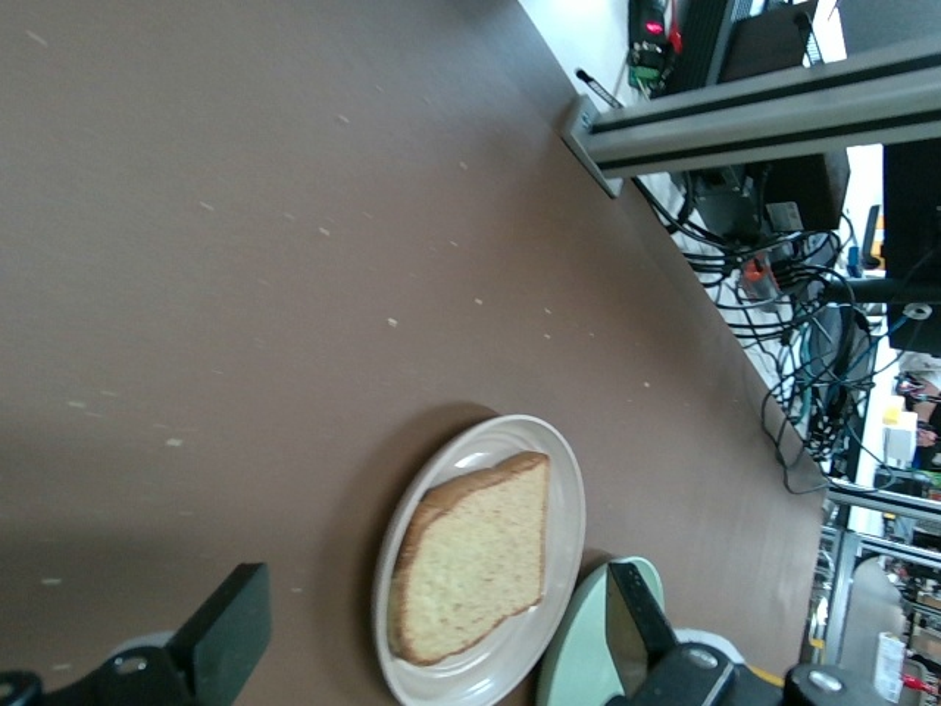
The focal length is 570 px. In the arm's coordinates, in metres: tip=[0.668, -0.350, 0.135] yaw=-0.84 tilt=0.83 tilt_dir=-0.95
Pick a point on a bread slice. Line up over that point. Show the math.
Bread slice: at (472, 558)
Going straight down, the gripper lands at: (224, 463)
Offset right in the picture ≈ 0.138 m
Offset up in the picture ≈ -0.096 m
Picture right, in the arm's axes = (cos(yaw), sin(yaw)) = (cos(-0.84), sin(-0.84)) = (0.667, -0.745)
Picture up, in the arm's axes = (-sin(yaw), cos(yaw)) = (0.745, 0.667)
Move = offset right × picture right + offset up × picture up = 0.138 × (0.667, -0.745) + (-0.096) × (0.745, 0.667) = (0.021, -0.167) m
Target = tip + move = (0.668, -0.350) + (0.021, -0.167) = (0.689, -0.517) m
Length of the move = √(0.021² + (-0.167)²) = 0.168 m
Lined up before moving (within 0.02 m)? 0.168 ≥ 0.02, so no
